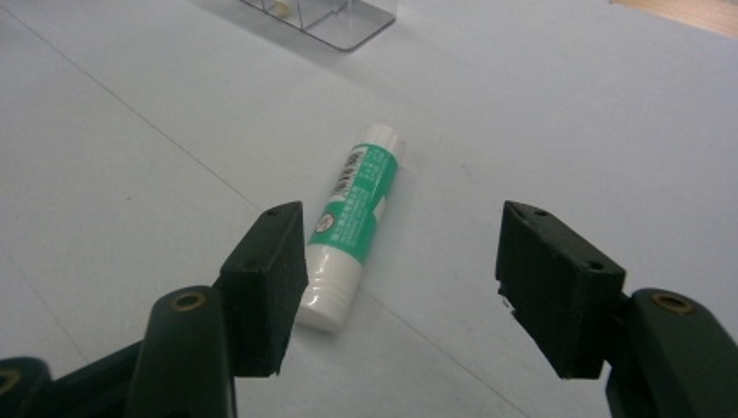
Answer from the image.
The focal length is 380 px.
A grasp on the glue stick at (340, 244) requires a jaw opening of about 23 millimetres.
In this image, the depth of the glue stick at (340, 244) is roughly 149 millimetres.
